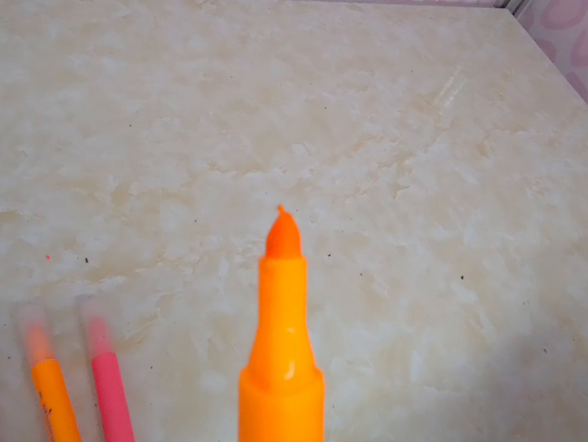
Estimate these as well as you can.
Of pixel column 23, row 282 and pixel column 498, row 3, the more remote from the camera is pixel column 498, row 3.
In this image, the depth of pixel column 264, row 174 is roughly 385 millimetres.
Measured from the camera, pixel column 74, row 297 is 279 millimetres away.
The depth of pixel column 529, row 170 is 507 millimetres.
